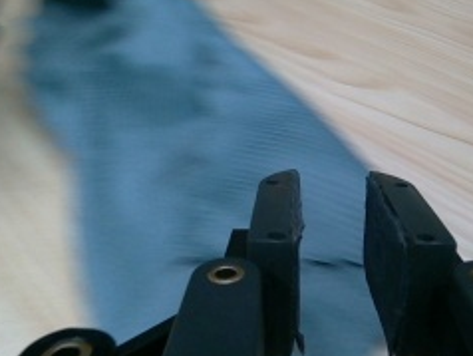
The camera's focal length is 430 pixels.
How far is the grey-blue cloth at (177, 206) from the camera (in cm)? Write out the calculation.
Actual span: about 12.4 cm
Edges: (89, 302), (286, 89)
Span in the image = sqrt((286 - 89)^2 + (302 - 89)^2) = 290 px
Depth = focal length * actual span / span in the image = 430 * 12.4 / 290 = 18.4 cm
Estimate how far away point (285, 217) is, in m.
0.081
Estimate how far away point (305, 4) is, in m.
0.244
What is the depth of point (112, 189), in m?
0.179
